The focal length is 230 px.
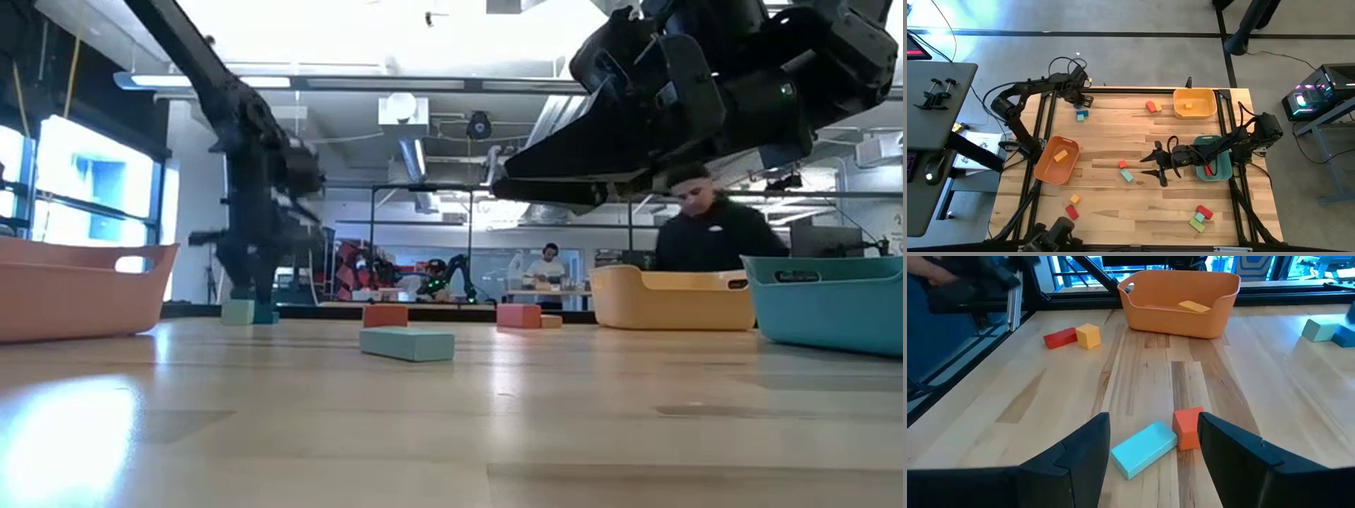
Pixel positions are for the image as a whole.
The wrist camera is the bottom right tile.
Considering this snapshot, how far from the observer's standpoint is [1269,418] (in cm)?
25.1

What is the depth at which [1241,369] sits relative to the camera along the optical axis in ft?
1.061

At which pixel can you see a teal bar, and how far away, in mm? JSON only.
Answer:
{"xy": [1143, 450], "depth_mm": 211}

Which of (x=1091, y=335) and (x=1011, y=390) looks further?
(x=1091, y=335)

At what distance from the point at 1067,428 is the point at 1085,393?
5.9 cm

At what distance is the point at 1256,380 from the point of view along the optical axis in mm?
302

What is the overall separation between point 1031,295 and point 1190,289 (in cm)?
36.2

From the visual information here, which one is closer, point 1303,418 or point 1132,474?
point 1132,474

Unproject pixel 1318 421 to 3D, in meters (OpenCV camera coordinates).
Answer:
(0.198, 0.042, 0.243)

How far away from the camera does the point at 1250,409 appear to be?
26.3cm

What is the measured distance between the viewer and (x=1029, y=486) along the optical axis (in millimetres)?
41

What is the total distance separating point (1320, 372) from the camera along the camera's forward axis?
0.308 metres

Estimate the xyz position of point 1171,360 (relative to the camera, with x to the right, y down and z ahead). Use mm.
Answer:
(56, -34, 351)

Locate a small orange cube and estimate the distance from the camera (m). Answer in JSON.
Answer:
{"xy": [1188, 427], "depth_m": 0.211}

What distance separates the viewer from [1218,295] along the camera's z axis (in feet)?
1.470

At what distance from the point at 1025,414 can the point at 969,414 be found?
0.073 metres

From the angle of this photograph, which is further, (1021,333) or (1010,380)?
(1021,333)

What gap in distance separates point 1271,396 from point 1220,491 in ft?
0.780

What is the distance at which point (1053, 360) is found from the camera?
0.370 m
